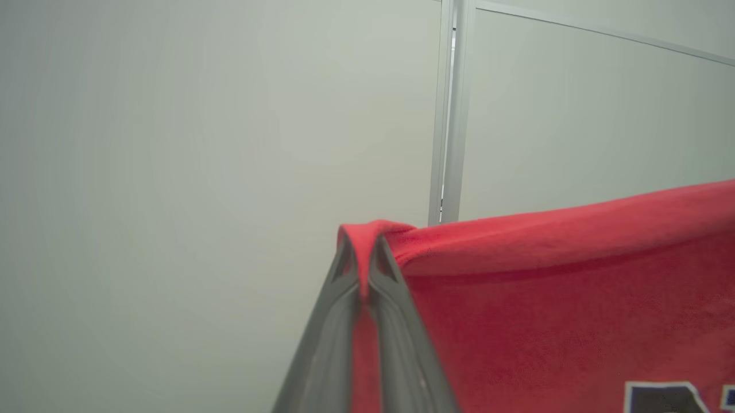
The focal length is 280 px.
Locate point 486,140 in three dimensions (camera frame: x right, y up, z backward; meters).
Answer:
(0.267, 0.131, -0.630)

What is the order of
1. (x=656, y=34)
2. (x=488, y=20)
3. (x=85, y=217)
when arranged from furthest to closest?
1. (x=656, y=34)
2. (x=488, y=20)
3. (x=85, y=217)

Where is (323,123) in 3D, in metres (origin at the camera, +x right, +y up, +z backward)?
(-0.082, 0.145, -0.547)

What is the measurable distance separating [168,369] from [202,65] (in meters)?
0.57

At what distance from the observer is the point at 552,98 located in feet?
2.10

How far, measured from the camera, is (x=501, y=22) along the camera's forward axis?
595 millimetres

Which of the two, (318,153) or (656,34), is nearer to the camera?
(318,153)

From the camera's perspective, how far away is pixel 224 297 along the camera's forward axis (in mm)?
542

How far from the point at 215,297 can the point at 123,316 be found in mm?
163

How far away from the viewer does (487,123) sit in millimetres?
625

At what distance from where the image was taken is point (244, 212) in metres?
0.53

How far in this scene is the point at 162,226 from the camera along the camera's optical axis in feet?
1.64

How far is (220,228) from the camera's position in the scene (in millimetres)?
526

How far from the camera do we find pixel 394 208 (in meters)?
0.61

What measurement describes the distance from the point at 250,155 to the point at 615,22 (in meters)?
0.89

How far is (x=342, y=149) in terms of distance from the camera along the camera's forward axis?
0.56m

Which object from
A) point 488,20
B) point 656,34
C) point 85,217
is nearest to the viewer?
point 85,217

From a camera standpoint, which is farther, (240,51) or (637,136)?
(637,136)

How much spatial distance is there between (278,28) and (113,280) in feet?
1.77

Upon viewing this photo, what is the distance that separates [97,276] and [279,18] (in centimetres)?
56.2

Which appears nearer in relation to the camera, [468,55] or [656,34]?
[468,55]

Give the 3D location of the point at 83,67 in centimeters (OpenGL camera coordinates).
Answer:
(-46.0, 21.4, -43.6)
